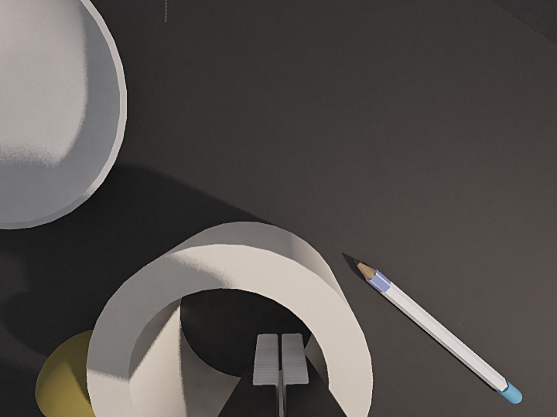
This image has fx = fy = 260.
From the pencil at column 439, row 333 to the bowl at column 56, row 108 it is 23 cm.
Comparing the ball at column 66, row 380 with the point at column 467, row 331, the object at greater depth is the point at column 467, row 331.
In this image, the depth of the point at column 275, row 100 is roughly 13 cm.
